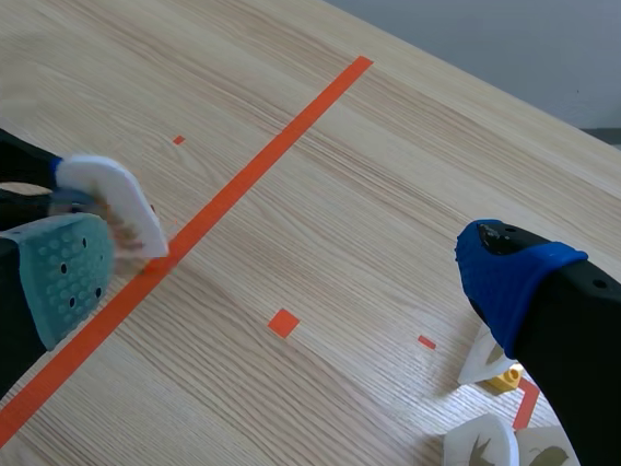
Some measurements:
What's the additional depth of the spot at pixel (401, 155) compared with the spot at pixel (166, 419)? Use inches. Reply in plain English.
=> 5.3in.
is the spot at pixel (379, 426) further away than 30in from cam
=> nope
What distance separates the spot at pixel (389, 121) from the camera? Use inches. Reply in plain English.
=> Around 18.6in.
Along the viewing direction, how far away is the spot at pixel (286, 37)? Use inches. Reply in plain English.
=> I'd estimate 20.6in.
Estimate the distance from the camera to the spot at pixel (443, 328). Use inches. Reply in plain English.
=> 14.4in or so.
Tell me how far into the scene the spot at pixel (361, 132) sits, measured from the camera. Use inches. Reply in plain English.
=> I'd estimate 18.1in.
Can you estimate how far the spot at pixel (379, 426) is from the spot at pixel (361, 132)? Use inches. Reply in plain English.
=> About 11.4in, straight-line.
